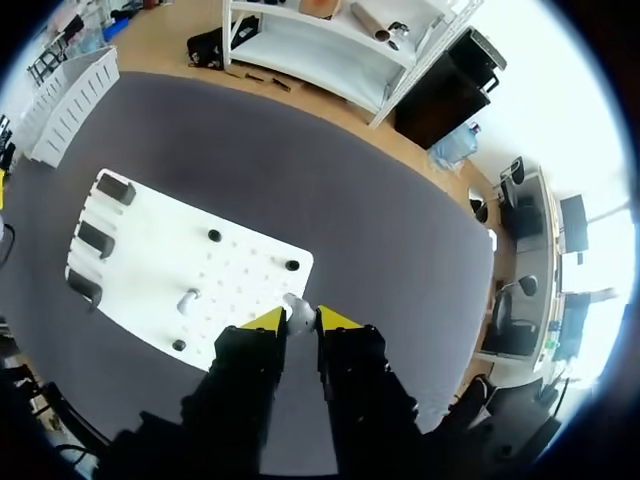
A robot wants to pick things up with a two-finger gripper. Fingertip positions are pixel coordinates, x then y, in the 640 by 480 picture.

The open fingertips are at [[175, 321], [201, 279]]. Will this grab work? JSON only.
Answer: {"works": true}

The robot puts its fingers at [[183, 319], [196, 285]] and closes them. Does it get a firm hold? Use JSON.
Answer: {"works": true}

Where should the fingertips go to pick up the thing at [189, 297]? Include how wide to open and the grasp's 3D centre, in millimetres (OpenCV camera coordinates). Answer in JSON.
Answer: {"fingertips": [[174, 292], [202, 310]], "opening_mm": 34, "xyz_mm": [-114, 65, 171]}

